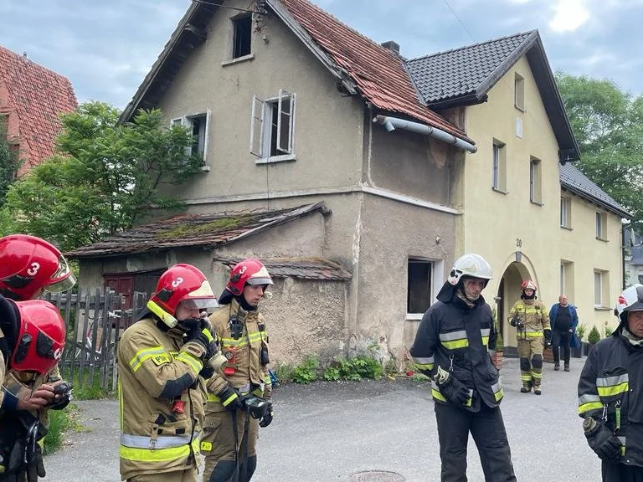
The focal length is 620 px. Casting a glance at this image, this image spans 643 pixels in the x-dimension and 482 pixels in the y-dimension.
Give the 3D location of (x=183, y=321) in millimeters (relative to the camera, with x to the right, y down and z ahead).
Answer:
(-770, 453, 3496)

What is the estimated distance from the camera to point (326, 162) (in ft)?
40.7

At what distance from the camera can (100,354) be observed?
955 cm

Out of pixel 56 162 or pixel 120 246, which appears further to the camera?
pixel 56 162

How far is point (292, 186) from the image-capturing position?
1280cm

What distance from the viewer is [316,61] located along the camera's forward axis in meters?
12.8

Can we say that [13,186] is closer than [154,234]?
No

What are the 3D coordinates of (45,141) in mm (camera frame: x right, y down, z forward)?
(-10773, -3916, 24673)

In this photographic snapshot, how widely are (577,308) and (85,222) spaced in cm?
1559

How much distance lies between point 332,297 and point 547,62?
402 inches

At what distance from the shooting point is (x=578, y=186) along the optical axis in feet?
69.8

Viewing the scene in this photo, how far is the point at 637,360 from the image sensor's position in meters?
3.53

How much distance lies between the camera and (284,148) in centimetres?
1340

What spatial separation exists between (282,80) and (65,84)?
19553 mm

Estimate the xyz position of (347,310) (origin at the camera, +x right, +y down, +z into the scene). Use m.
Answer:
(0.49, 1.34, 11.76)

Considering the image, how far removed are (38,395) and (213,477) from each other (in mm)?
1984

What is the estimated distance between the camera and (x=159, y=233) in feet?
40.9

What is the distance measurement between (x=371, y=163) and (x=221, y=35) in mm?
5215

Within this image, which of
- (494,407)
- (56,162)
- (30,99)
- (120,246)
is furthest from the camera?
(30,99)

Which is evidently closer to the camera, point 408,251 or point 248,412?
point 248,412

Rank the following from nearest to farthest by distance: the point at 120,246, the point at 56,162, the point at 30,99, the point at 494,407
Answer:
1. the point at 494,407
2. the point at 120,246
3. the point at 56,162
4. the point at 30,99

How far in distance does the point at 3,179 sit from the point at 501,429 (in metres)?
19.8

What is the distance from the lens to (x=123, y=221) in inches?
555
